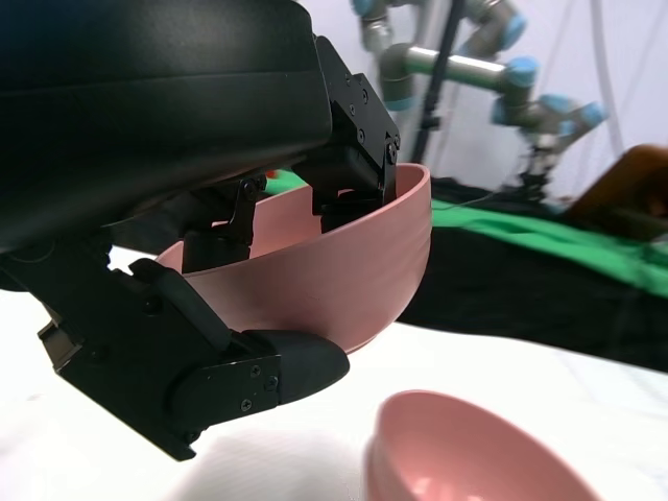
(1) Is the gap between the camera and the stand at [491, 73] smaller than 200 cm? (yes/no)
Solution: Yes.
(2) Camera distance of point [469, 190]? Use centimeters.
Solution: About 130.8 cm.
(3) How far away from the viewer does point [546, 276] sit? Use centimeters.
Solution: Close to 78.0 cm.
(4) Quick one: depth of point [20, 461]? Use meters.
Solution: 0.224 m or so.
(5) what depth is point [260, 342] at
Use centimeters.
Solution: The depth is 10.4 cm.
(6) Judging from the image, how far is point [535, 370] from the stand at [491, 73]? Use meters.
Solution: About 0.924 m, straight-line.
